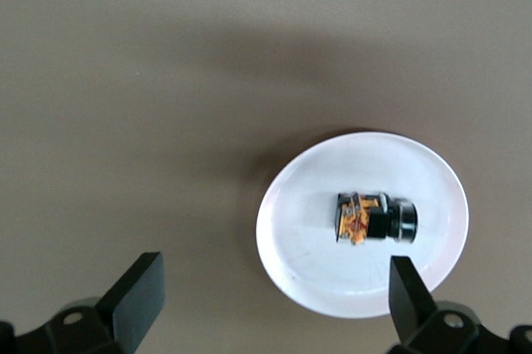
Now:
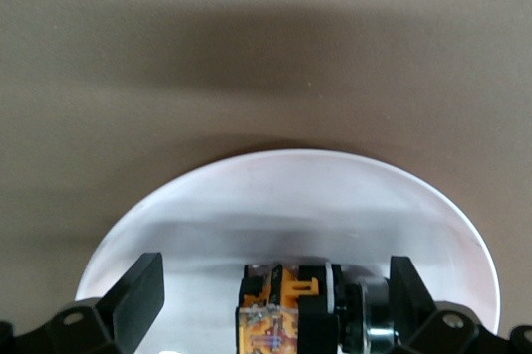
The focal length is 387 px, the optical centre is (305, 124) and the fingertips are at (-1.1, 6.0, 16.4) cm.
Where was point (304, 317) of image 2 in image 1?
[372, 214]
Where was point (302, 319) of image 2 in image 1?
[371, 215]
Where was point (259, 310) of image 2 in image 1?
[351, 209]
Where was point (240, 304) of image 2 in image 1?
[340, 207]
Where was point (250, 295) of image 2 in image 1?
[344, 204]
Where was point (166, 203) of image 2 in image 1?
[305, 158]
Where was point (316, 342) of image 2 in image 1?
[376, 229]
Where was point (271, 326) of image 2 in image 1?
[355, 218]
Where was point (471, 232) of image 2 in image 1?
[456, 181]
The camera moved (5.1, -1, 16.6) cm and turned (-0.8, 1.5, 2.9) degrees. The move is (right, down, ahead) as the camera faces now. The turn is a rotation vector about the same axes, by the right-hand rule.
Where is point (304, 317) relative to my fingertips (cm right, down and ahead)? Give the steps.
Match in image 1: (372, 214)
Lens distortion: small
Corrected for the turn = (372, 214) rotated by (0.8, -1.5, -2.9) degrees = (366, 205)
Disparity in y = 205 - 317 = -112 px
Pixels from centre = 205 - 124 = 81 px
Depth = (focal length * move down - pixels from centre * move ahead) / disparity = (387 * (-1) - 81 * 16.6) / (-112) = (-387 - 1344.6) / (-112) = -1731.6 / (-112) = 15.5 cm
Right of the camera = (x - centre x) * depth / focal length = (304 - 305) * 15.5 / 387 = 0.0 cm
Down from the camera = (y - centre y) * depth / focal length = (317 - 124) * 15.5 / 387 = 7.7 cm
From the fingertips = (right, down, depth) - fingertips = (0.0, 7.7, 15.5) - (-1.1, 6.0, 16.4) = (1.1, 1.7, -0.9) cm
Would the fingertips close on that exact spot? maybe
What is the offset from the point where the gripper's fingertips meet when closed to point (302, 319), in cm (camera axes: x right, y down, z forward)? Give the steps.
Match in image 1: (371, 215)
Lens distortion: small
Corrected for the turn = (371, 215) rotated by (0.8, -1.5, -2.9) degrees = (365, 206)
Disparity in y = 206 - 319 = -113 px
Pixels from centre = 206 - 124 = 82 px
Depth = (focal length * move down - pixels from centre * move ahead) / disparity = (387 * (-1) - 82 * 16.6) / (-113) = (-387 - 1361.2) / (-113) = -1748.2 / (-113) = 15.5 cm
Right of the camera = (x - centre x) * depth / focal length = (302 - 305) * 15.5 / 387 = -0.1 cm
Down from the camera = (y - centre y) * depth / focal length = (319 - 124) * 15.5 / 387 = 7.8 cm
From the fingertips = (right, down, depth) - fingertips = (-0.1, 7.8, 15.5) - (-1.1, 6.0, 16.4) = (1.0, 1.8, -0.9) cm
Would the fingertips close on that exact spot? no
